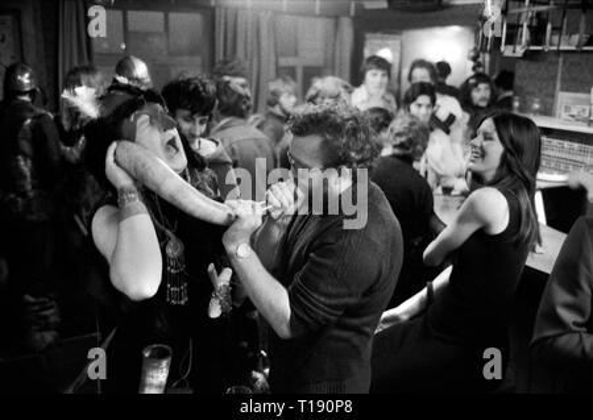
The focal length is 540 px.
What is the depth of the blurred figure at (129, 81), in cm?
108.8
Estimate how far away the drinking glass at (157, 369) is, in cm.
114.6
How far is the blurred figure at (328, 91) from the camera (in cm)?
264.3
